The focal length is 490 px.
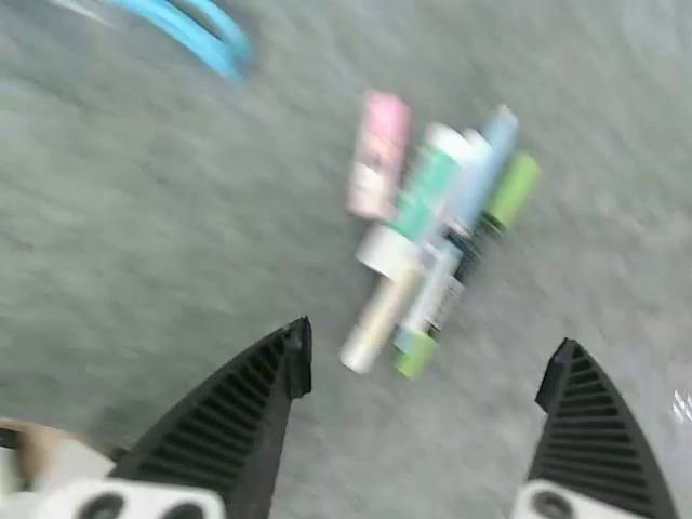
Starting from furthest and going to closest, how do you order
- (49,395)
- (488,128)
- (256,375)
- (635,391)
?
(635,391) > (488,128) > (49,395) > (256,375)

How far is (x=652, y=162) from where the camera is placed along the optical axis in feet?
1.002

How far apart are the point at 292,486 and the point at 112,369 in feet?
0.359

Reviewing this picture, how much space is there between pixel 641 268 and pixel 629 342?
47 mm

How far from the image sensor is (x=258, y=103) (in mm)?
238

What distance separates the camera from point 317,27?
243mm

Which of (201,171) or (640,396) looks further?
(640,396)

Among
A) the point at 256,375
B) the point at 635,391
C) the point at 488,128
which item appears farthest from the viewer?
the point at 635,391

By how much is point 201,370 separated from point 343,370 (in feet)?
0.237

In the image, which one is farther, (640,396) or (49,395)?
(640,396)

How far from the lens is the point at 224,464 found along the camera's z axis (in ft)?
0.279

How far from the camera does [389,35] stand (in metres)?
0.254

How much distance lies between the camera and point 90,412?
0.228 m

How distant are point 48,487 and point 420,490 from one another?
0.622ft

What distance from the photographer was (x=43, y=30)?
211mm

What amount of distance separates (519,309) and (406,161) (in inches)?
4.36

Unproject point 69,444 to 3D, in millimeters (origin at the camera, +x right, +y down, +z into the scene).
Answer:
(-133, 86, 226)

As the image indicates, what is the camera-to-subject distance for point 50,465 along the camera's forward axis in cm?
22.5

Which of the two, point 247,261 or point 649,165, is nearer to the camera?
point 247,261

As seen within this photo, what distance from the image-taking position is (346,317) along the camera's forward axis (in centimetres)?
25.8

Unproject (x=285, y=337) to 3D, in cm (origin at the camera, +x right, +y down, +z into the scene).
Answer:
(-1.8, 2.0, 12.3)

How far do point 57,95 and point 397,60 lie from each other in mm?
161

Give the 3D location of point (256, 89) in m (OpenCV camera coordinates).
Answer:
(-0.048, -0.083, 0.237)
